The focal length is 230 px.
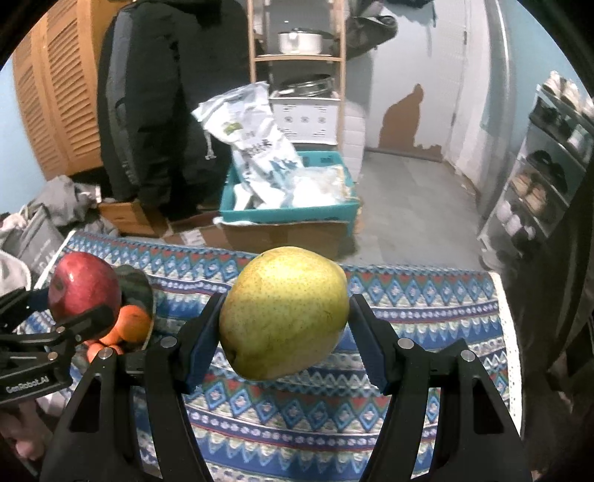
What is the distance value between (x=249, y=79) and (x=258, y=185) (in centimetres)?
38.7

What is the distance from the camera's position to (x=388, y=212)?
106.5 centimetres

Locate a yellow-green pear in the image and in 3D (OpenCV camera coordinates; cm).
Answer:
[284, 313], at (-0.1, 2.9, 8.7)

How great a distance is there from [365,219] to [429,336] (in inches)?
30.67

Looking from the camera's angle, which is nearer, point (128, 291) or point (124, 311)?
point (124, 311)

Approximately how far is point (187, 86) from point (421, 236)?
1094 mm

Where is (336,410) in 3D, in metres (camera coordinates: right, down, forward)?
(0.068, 0.238, 0.249)

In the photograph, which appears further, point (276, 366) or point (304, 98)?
point (304, 98)

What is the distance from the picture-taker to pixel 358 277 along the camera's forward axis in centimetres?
37.0

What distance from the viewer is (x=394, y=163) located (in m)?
1.42

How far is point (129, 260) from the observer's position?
42.8 cm

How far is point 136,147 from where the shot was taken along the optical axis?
49.8 centimetres

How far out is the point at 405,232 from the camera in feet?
3.18

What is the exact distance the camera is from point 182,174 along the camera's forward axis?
0.69 metres

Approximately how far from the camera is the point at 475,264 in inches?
32.12

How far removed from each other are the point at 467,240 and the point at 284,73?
119.7cm

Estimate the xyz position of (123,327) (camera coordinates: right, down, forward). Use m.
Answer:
(-0.262, 0.141, 0.278)

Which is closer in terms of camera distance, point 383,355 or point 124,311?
point 383,355
